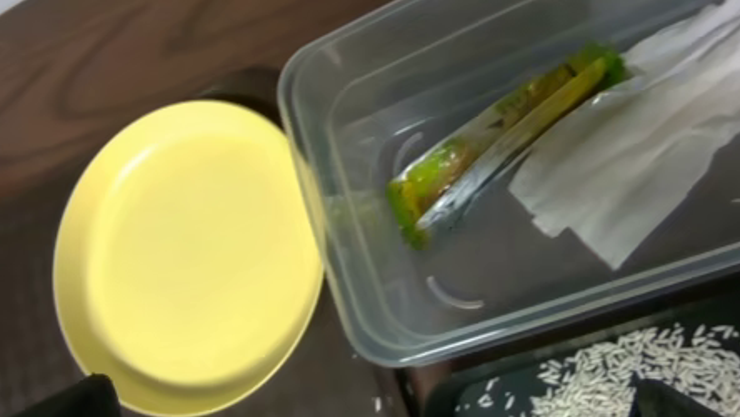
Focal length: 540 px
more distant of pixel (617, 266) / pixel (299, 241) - Pixel (299, 241).
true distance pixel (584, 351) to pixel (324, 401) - 13.7 cm.
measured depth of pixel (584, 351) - 25.7 cm.
